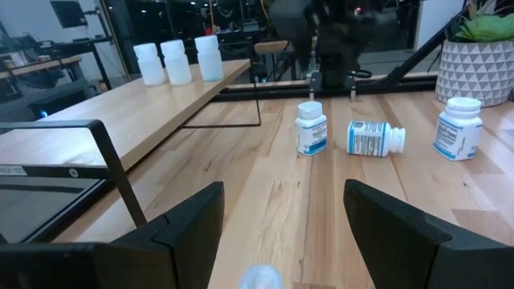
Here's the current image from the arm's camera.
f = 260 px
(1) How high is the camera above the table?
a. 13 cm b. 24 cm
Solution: b. 24 cm
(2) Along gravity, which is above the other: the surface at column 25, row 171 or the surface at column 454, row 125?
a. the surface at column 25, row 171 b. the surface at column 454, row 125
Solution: a. the surface at column 25, row 171
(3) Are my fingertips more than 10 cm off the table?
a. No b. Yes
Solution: b. Yes
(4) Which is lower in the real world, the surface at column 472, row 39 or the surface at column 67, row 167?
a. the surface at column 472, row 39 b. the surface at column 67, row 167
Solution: a. the surface at column 472, row 39
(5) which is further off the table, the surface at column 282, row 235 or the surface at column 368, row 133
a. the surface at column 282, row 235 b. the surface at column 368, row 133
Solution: b. the surface at column 368, row 133
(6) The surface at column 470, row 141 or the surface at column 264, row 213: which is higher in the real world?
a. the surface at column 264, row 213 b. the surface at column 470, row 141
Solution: b. the surface at column 470, row 141
